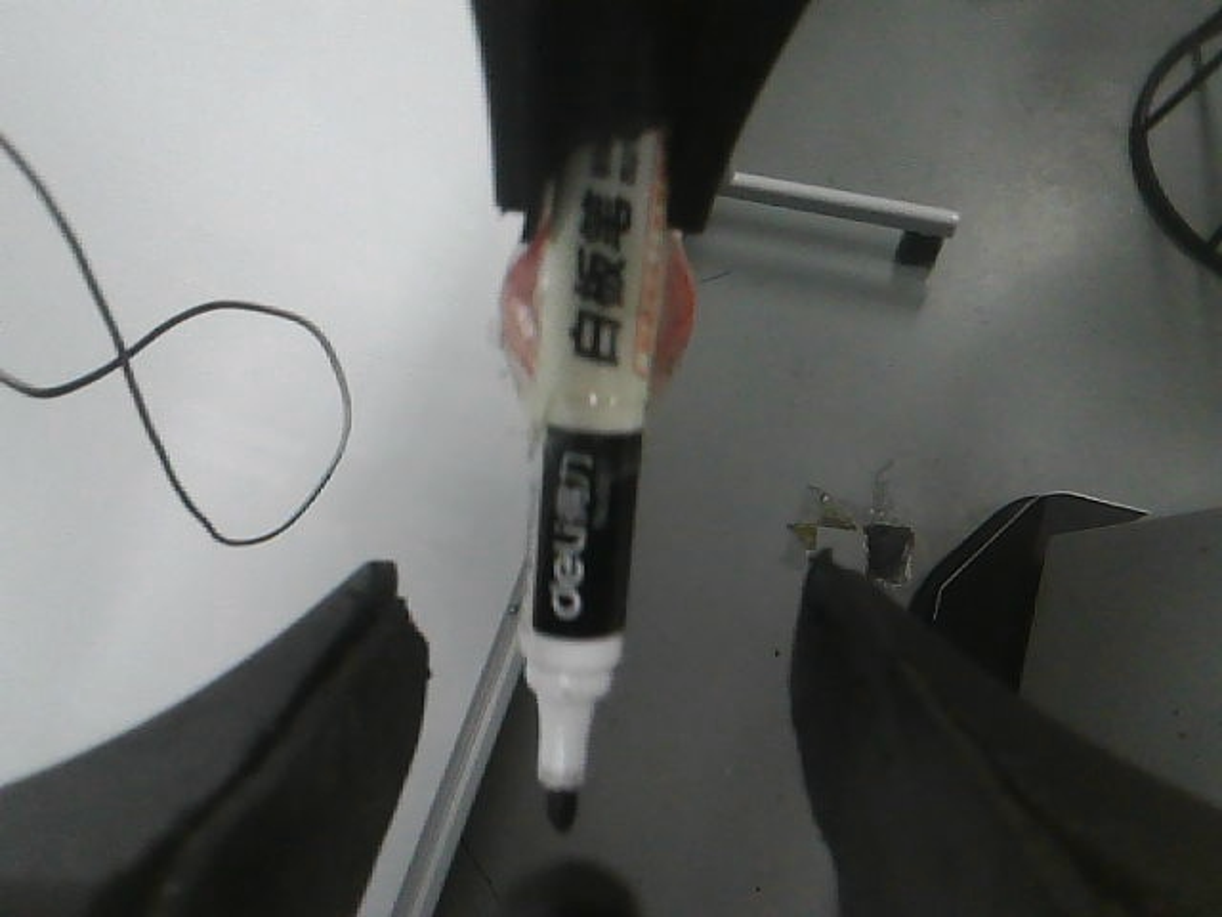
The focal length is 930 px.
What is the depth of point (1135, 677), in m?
0.639
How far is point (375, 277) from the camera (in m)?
0.348
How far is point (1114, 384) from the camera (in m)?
1.114
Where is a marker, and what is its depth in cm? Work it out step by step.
Position in the image: (600, 285)
Edge pixels: (548, 807), (614, 140)
Size in the image = sqrt((614 - 548)^2 + (807 - 140)^2) = 670 px
Real size ≈ 9.4 cm
Distance from the camera = focal length * real size / size in the image = 930 * 9.4 / 670 = 13.0 cm
